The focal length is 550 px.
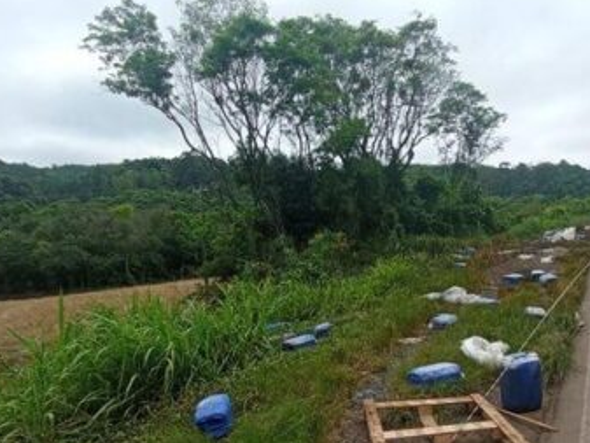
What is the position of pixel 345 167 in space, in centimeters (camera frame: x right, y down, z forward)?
(253, -263, 2673)

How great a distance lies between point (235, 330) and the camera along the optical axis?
713 cm

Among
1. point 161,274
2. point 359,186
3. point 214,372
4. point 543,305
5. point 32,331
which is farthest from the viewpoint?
point 161,274

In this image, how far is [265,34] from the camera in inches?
852

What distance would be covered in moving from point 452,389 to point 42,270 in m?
47.5

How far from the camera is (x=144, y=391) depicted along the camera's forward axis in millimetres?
5543

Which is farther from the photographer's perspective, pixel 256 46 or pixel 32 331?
pixel 256 46

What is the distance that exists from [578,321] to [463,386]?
10.5 feet

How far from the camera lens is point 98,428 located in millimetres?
4914

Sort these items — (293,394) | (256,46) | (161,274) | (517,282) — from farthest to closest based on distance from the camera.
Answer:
(161,274)
(256,46)
(517,282)
(293,394)

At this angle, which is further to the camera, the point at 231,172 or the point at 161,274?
the point at 161,274

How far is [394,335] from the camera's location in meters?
6.96

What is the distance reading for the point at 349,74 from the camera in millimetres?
27575

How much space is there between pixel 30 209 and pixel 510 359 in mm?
69959

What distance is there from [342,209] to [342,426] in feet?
73.1

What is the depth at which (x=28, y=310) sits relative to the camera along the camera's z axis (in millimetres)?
25678

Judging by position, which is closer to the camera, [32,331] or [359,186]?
[32,331]

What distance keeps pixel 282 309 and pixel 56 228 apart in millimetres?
43252

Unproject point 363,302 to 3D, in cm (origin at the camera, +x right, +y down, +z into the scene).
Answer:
(134, 157, 1045)

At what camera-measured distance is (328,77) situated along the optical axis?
23979 mm

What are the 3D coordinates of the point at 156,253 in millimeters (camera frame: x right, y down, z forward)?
(-11503, 2708, 46789)

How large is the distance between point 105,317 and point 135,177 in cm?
7758

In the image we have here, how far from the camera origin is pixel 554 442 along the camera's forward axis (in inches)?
143
